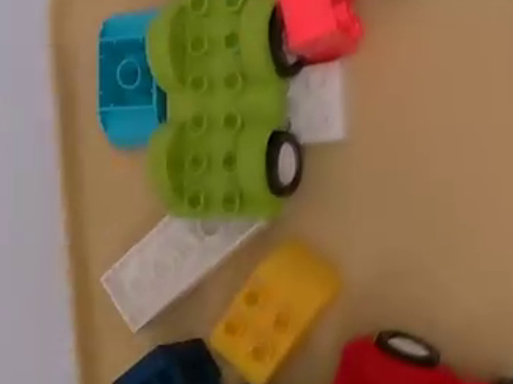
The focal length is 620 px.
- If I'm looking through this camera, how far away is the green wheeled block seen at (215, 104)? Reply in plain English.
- Roughly 252 mm from the viewpoint.
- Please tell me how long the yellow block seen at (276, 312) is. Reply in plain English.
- Looks like 61 mm.
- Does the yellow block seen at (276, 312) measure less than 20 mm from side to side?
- no
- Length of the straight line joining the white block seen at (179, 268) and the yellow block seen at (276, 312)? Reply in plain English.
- About 55 mm.
